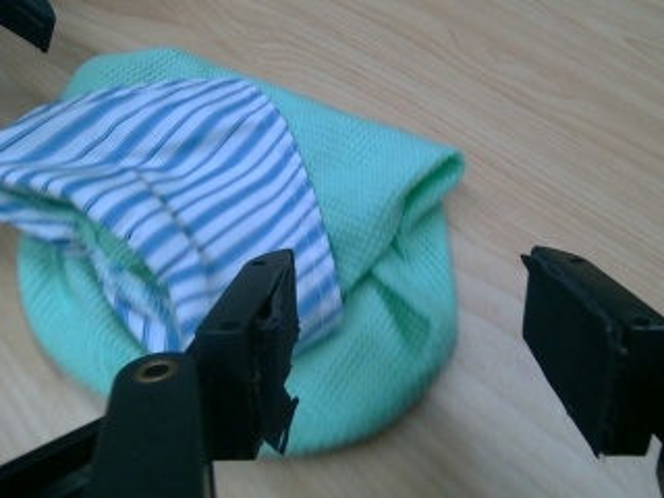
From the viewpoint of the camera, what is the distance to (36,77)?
0.234 meters

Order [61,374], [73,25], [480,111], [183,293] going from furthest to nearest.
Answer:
[73,25]
[480,111]
[61,374]
[183,293]

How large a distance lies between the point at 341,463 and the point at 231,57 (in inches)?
7.78

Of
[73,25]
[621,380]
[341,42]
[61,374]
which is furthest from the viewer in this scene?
[73,25]

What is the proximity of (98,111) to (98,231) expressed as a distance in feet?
0.174

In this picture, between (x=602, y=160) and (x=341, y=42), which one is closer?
(x=602, y=160)

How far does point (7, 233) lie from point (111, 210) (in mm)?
66

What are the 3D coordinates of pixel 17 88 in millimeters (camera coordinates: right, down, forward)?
(-150, -77, 230)

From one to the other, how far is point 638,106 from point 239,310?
214mm

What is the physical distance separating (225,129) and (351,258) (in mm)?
69

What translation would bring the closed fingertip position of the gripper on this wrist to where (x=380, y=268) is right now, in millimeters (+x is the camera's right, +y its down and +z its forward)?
(-2, 0, 42)

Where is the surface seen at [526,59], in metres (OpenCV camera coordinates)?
(0.099, -0.097, 0.221)

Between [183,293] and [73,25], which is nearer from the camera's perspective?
[183,293]

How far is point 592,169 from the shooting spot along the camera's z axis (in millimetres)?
180

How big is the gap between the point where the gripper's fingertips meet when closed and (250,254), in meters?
0.052

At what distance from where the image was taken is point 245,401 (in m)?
0.070

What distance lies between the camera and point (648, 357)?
6.3cm

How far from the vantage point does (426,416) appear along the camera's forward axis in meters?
0.134

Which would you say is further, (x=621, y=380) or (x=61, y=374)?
(x=61, y=374)

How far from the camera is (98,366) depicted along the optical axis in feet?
0.472

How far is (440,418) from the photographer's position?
0.437 ft

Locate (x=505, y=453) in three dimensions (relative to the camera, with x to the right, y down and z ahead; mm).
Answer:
(50, 59, 126)

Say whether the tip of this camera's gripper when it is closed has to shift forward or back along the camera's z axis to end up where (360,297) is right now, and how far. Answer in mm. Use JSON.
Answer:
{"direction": "forward", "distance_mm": 39}

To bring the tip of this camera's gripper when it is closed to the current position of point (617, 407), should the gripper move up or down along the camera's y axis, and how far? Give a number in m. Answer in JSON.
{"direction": "down", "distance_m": 0.018}

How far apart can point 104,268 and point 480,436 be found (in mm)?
128

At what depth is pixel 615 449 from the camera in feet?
0.223

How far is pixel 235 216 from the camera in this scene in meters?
0.155
